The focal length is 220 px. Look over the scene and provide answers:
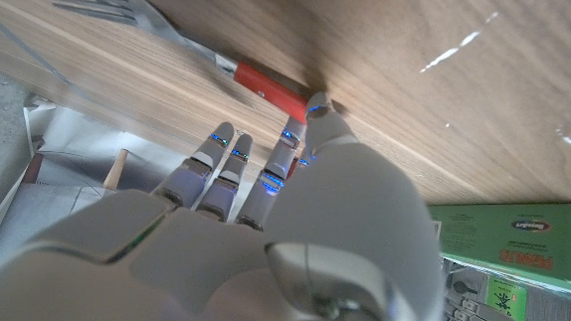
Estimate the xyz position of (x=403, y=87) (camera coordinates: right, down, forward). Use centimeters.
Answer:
(6.4, -3.6, 12.3)

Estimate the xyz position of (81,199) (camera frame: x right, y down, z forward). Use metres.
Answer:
(-0.572, 0.101, 0.601)

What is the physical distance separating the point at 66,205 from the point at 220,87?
2.260 ft

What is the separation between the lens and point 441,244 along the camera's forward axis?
0.261 m

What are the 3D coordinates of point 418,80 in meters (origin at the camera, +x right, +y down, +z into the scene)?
(0.067, -0.037, 0.116)

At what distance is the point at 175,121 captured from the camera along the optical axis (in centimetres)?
35.2

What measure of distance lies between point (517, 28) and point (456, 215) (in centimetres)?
23.2

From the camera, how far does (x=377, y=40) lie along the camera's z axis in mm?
103

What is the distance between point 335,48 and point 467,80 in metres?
0.062

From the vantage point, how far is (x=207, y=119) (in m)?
0.288

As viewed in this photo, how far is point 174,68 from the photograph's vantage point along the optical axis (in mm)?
190

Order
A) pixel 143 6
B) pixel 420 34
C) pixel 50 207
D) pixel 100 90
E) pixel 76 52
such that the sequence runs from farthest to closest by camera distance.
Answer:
pixel 50 207, pixel 100 90, pixel 76 52, pixel 143 6, pixel 420 34

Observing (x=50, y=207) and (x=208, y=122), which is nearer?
(x=208, y=122)

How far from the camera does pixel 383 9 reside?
3.55 inches

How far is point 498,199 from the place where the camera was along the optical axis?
209mm

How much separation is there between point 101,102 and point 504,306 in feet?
3.084

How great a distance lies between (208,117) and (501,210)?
32.3 cm

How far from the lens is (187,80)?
0.203 metres

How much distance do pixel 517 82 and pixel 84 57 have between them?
346 millimetres

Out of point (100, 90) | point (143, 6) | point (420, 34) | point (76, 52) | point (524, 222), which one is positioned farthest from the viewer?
point (100, 90)

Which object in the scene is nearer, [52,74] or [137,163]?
[52,74]

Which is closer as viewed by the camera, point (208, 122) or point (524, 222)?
point (524, 222)

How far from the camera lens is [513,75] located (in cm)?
9.7
